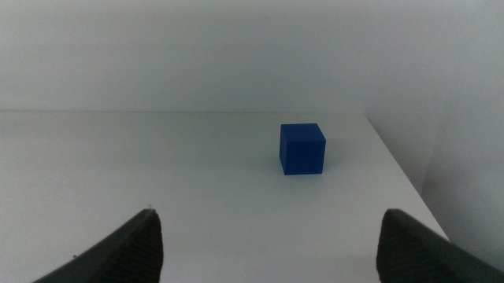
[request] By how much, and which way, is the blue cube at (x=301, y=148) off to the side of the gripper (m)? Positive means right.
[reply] 0.054
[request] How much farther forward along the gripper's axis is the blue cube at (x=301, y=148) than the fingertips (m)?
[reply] 0.320
